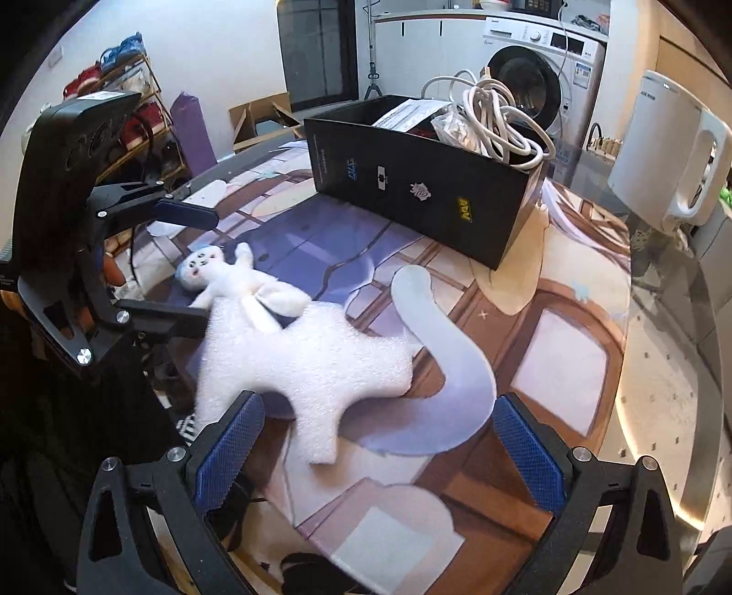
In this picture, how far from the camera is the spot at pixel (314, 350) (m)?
0.116 m
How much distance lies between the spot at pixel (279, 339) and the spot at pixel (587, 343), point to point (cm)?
17.7 cm
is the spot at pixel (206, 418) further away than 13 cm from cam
No
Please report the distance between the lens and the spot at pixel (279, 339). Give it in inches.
4.6 in
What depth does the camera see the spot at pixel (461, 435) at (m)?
0.118 m
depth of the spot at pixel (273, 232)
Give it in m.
0.205 m
